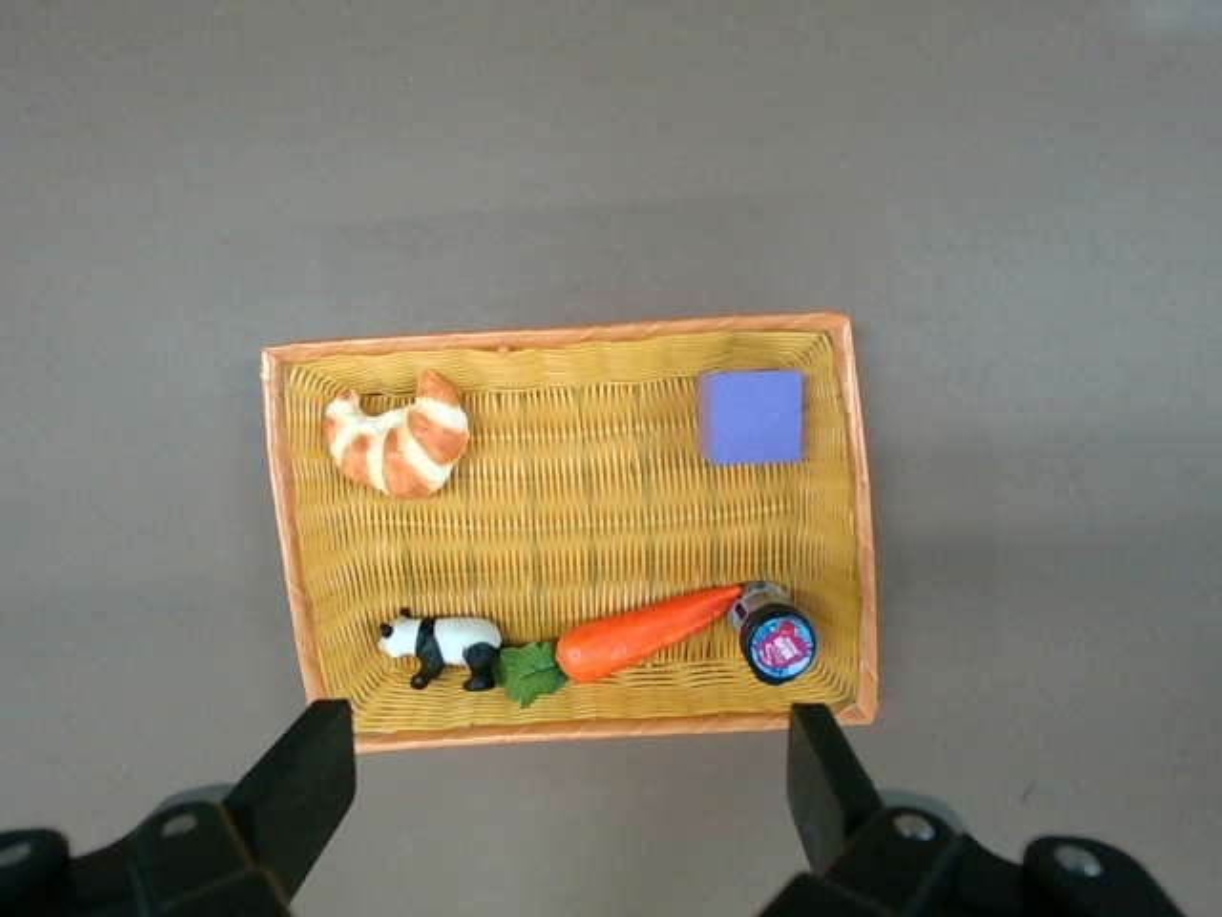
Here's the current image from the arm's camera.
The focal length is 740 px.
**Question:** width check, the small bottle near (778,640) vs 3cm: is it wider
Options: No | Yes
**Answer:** Yes

